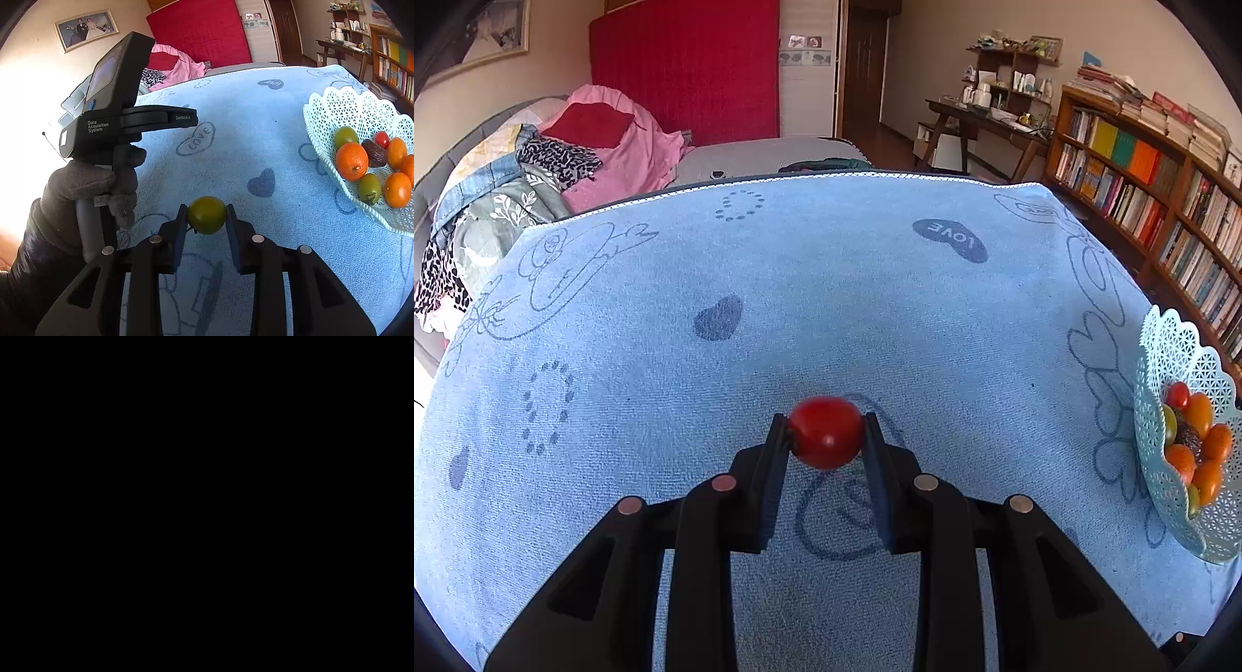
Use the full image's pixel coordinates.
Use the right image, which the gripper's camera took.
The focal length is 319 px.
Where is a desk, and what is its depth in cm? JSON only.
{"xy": [983, 123], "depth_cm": 139.6}
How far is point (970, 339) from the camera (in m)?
0.19
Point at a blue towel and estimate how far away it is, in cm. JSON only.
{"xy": [776, 310], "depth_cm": 19.8}
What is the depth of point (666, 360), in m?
0.17
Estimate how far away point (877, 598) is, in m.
0.10
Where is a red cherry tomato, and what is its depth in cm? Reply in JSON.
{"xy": [827, 431], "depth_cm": 10.8}
